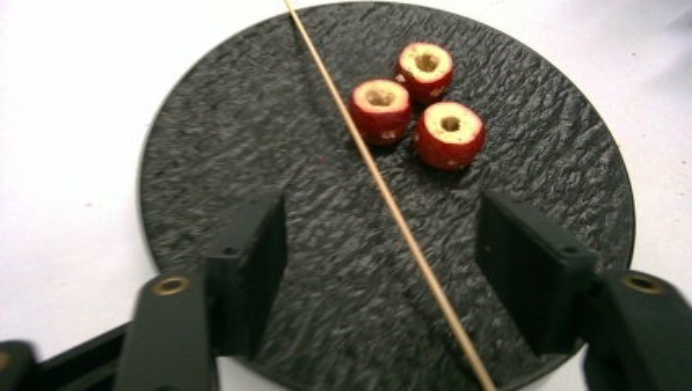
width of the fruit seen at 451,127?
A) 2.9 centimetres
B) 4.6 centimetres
A) 2.9 centimetres
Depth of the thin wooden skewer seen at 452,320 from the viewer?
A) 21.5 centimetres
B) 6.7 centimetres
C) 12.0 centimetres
C) 12.0 centimetres
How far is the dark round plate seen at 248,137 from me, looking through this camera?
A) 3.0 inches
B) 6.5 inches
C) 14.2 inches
B) 6.5 inches
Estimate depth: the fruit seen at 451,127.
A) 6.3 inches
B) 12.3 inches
A) 6.3 inches
